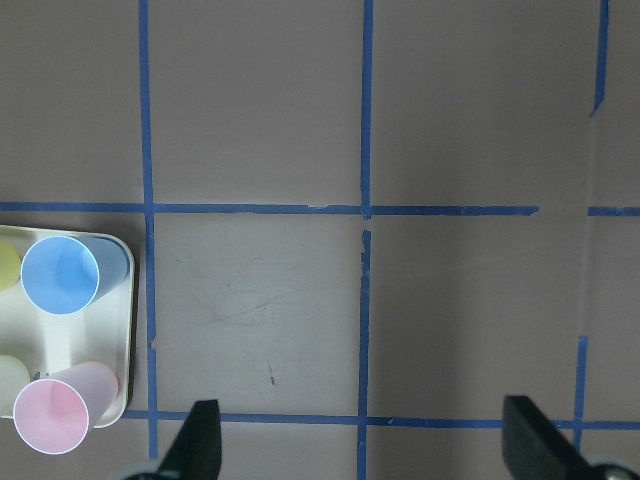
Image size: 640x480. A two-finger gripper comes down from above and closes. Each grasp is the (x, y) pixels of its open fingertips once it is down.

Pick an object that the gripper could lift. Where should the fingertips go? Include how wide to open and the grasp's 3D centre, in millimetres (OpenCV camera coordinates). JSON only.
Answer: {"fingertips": [[44, 368], [98, 433]], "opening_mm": 90, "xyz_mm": [-265, 168, 488]}

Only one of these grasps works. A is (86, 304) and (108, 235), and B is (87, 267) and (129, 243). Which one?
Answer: B

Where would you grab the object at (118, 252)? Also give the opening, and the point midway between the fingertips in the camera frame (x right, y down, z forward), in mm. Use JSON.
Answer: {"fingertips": [[93, 226], [121, 298]], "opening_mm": 78, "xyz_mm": [-216, 21, 467]}

